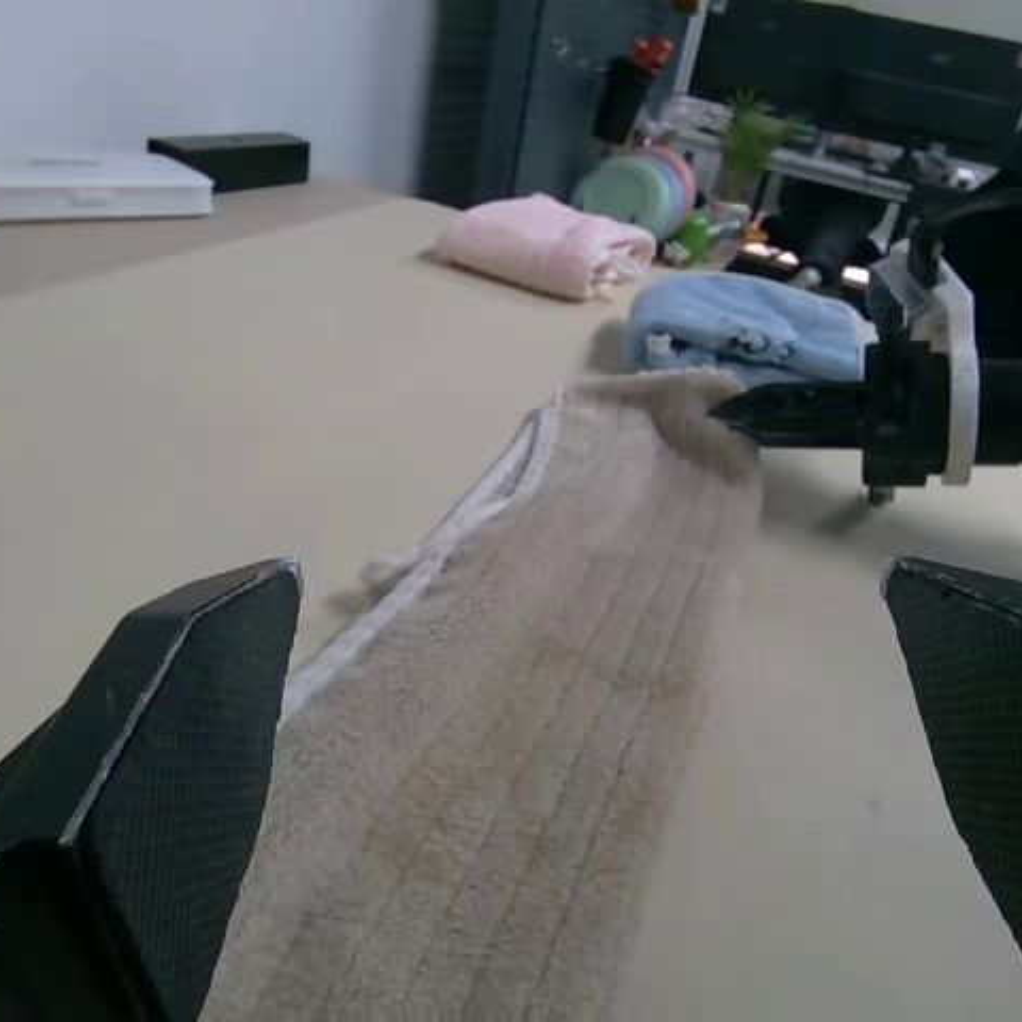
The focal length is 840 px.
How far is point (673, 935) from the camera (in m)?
0.19
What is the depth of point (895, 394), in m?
0.36
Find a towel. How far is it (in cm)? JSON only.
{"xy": [531, 243], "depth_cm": 63.4}
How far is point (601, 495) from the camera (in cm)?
37.4
